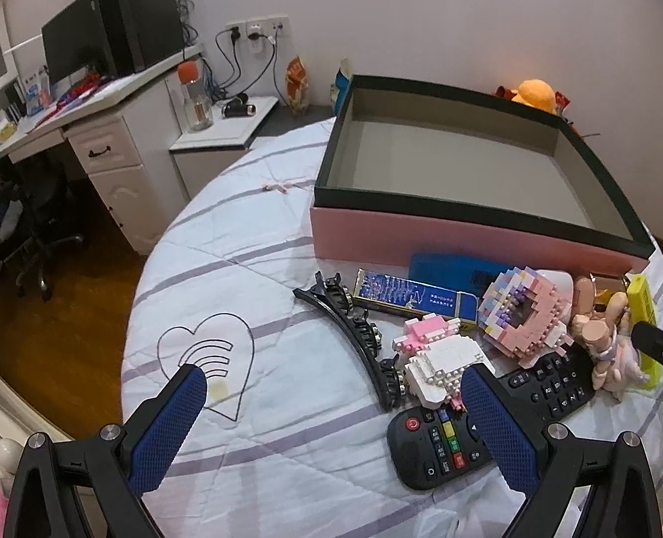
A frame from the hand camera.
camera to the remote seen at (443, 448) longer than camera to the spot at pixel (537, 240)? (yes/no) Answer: No
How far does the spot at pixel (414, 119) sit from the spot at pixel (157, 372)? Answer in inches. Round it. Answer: About 14 inches apart.
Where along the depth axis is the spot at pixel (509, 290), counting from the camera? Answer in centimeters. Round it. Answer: Roughly 16 centimeters.
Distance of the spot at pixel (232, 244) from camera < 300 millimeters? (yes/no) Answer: Yes
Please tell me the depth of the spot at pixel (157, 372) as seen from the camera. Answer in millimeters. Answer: It's roughly 161 millimeters from the lens.
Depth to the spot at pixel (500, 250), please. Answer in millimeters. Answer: 180 millimeters, roughly.
